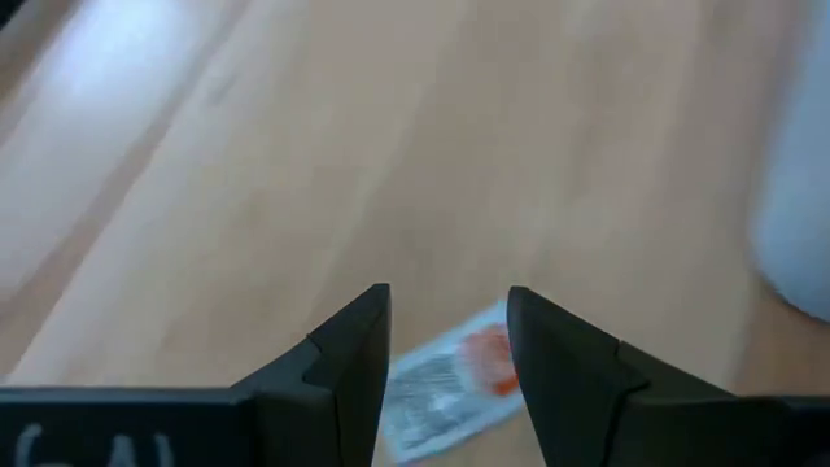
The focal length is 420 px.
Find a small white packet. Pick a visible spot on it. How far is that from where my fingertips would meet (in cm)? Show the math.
Where the fingertips would meet: pixel (456, 310), depth ≈ 11.0 cm
Small white packet: pixel (454, 395), depth ≈ 14.1 cm
Ahead = object depth - fingertip depth = 14.1 - 11.0 = 3.1 cm
Right of the fingertips ≈ 0.2 cm
Down from the fingertips ≈ 3.4 cm
Total distance = sqrt(ahead^2 + right^2 + down^2) = sqrt(3.1^2 + 0.2^2 + 3.4^2) = 4.6 cm
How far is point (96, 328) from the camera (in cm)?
15.2
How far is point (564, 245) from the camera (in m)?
0.15
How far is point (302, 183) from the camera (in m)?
0.16
